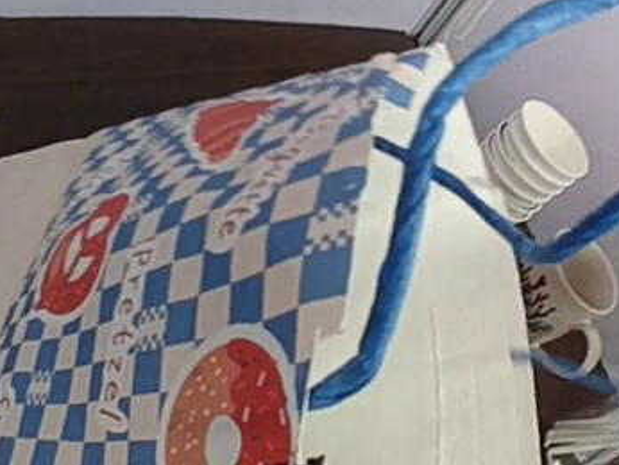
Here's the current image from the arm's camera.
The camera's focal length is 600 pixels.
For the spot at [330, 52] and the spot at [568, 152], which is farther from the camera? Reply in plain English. As for the spot at [330, 52] and the spot at [568, 152], the farther away is the spot at [330, 52].
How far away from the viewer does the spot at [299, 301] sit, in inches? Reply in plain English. The photo places the spot at [299, 301] at a depth of 4.7 in.
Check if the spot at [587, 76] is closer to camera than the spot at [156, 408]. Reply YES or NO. NO.
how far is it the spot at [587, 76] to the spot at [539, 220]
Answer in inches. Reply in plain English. The distance separating the spot at [587, 76] and the spot at [539, 220] is roughly 8.1 in.
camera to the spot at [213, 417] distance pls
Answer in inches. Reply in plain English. Relative to the camera, the spot at [213, 417] sits at a depth of 4.7 in.
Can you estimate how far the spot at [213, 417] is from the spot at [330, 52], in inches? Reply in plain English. Straight-line distance, the spot at [330, 52] to the spot at [213, 417]: 27.6 in.
